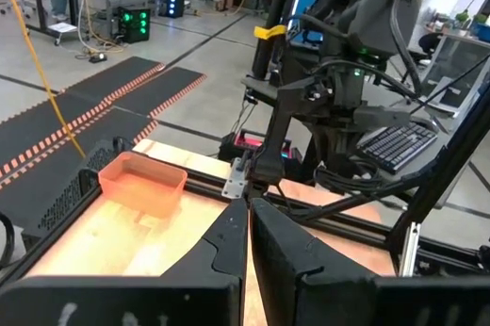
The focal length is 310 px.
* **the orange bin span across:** 0.134 m.
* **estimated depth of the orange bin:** 0.790 m.
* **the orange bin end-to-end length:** 0.196 m.
